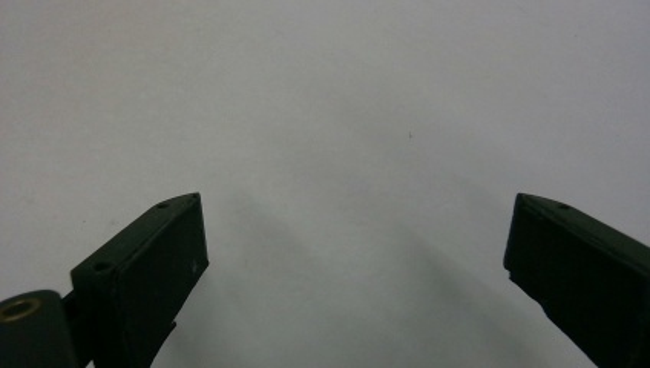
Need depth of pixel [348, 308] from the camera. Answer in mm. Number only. 109
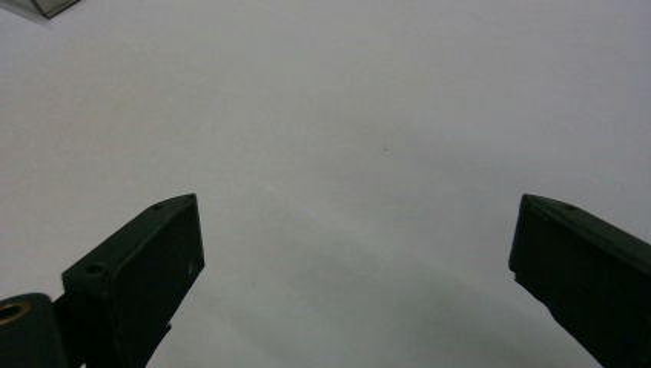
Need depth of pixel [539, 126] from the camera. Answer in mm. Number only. 170
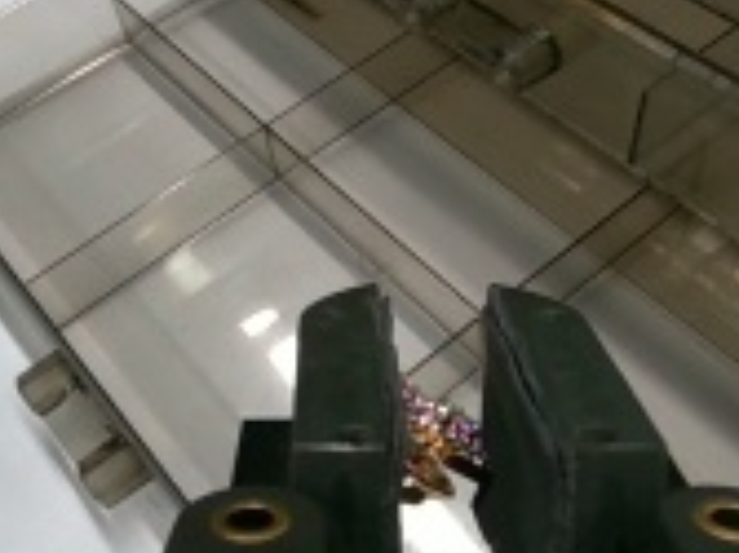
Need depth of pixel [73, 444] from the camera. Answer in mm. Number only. 180
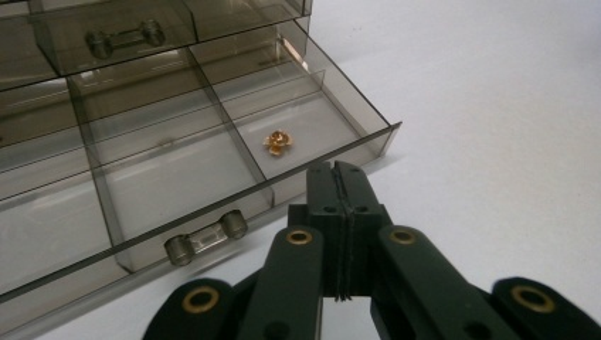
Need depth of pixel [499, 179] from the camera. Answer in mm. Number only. 188
